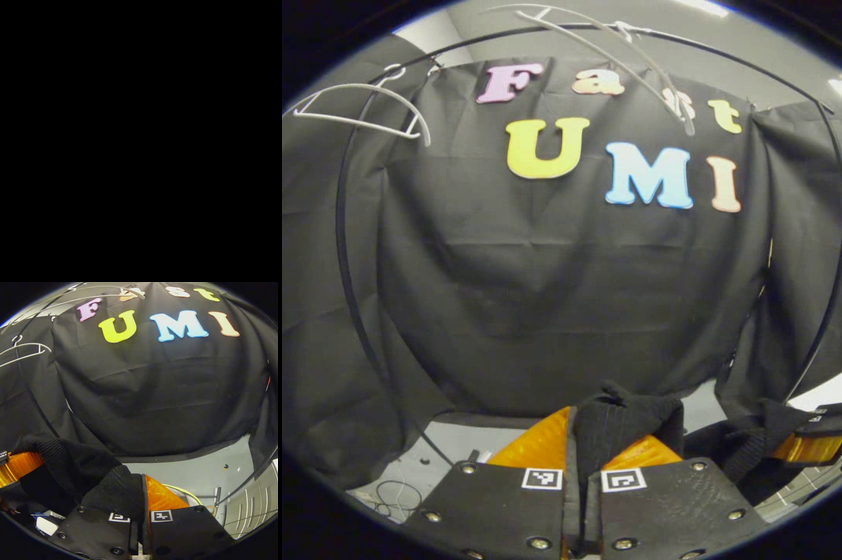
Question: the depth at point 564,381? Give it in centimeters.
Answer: 100.1 cm

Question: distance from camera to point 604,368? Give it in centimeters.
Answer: 99.1 cm

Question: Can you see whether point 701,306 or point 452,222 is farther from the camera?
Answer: point 701,306

